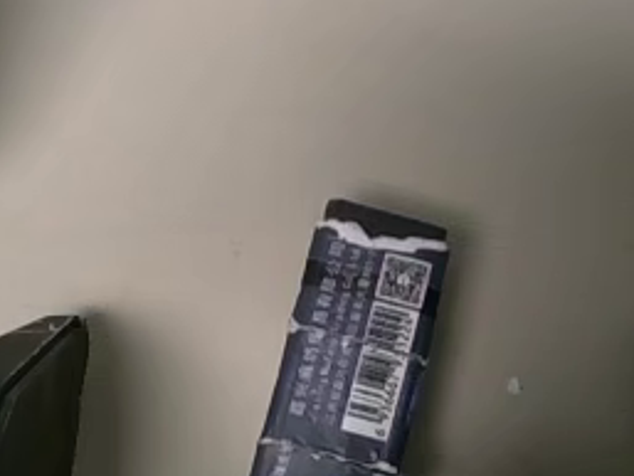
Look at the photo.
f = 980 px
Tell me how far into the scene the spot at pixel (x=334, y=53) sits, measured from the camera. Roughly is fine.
Roughly 5 inches from the viewpoint.
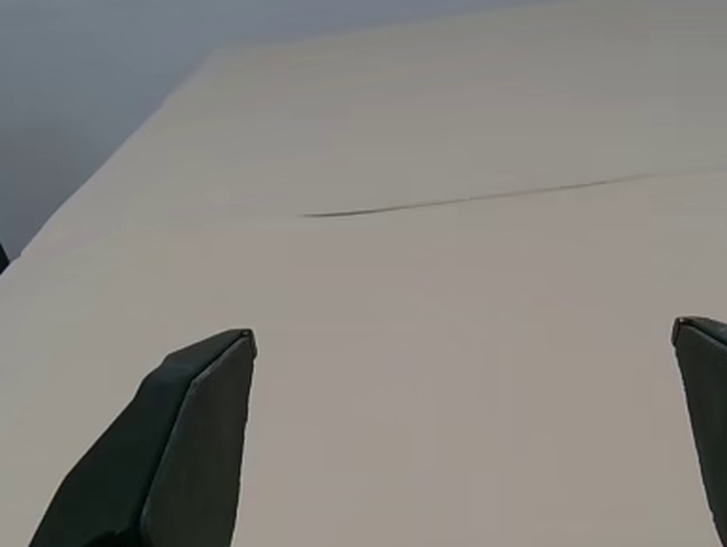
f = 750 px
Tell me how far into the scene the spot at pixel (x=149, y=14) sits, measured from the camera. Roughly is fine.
Roughly 42 inches from the viewpoint.
